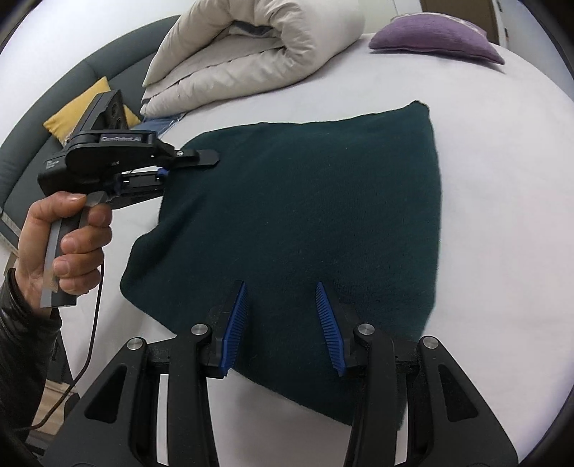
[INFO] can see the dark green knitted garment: yep
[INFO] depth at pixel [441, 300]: 109mm
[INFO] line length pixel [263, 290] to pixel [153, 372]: 101mm
